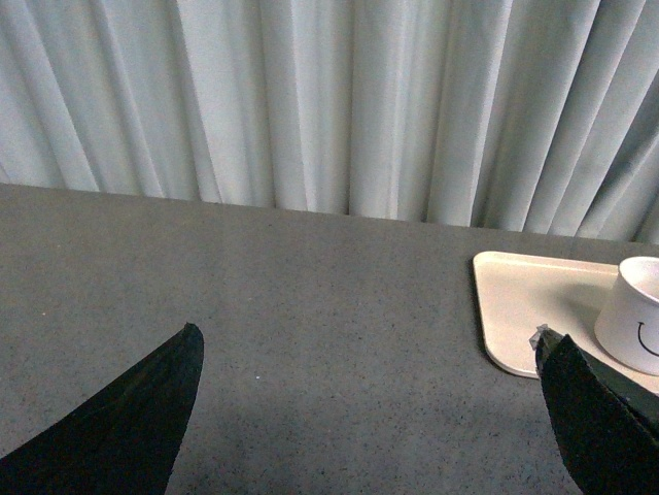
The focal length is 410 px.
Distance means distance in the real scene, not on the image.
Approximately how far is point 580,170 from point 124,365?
64.6cm

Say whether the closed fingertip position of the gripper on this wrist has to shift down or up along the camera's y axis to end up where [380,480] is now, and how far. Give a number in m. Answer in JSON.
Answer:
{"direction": "down", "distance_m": 0.155}

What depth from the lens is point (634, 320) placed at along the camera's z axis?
390mm

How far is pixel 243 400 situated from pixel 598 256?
0.56m

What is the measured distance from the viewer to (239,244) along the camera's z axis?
629 mm

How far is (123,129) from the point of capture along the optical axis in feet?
2.27

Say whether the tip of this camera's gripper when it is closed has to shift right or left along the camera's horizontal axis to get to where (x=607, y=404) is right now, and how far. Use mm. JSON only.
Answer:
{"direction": "right", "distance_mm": 43}

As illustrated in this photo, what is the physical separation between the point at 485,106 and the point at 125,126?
1.858 ft

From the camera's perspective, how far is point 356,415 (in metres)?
0.37

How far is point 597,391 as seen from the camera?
0.255 ft

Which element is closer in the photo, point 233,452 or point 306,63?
point 233,452

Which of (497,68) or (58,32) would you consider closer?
(497,68)

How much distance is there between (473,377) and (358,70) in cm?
43.5

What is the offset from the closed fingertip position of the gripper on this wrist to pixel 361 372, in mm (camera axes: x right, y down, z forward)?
(24, 97, 308)

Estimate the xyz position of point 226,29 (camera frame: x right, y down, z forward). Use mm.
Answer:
(-147, -319, 581)

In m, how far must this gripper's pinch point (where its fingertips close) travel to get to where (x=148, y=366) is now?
0.05

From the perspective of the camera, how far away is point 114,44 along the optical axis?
1.930ft

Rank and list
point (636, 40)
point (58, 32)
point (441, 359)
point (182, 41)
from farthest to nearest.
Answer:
point (58, 32)
point (182, 41)
point (636, 40)
point (441, 359)

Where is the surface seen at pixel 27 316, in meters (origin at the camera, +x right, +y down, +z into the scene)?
(-0.352, 0.073, 0.475)

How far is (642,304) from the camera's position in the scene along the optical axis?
38.1cm

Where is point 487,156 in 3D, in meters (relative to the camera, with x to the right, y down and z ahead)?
(0.248, -0.152, 0.641)

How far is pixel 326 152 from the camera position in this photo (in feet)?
2.25

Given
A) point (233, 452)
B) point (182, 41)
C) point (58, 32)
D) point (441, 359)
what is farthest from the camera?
point (58, 32)

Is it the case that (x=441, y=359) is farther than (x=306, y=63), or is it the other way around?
(x=306, y=63)

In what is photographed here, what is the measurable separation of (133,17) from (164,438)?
26.51 inches

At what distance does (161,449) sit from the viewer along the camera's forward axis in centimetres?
8.1

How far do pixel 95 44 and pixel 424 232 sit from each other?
0.59 meters
